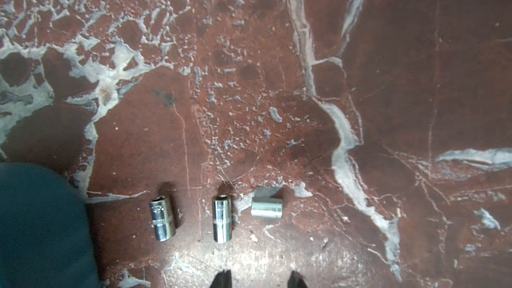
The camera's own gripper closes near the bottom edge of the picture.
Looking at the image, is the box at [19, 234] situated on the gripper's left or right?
left

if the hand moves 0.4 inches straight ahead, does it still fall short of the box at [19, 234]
Yes.

